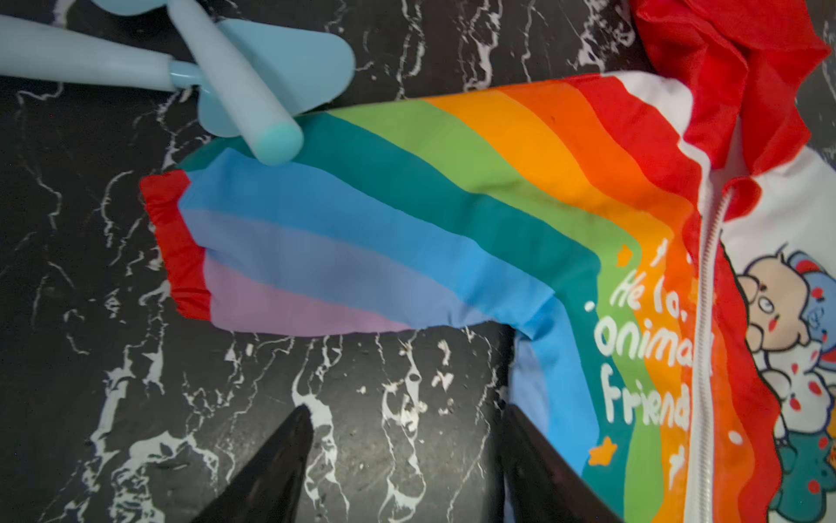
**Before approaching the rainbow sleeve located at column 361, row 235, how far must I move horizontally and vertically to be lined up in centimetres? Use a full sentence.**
To line the gripper up with the rainbow sleeve located at column 361, row 235, it should move 2.8 centimeters left and 2.2 centimeters up.

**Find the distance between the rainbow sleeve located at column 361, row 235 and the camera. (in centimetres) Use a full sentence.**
Seen from the camera, the rainbow sleeve located at column 361, row 235 lies at a depth of 16.8 centimeters.

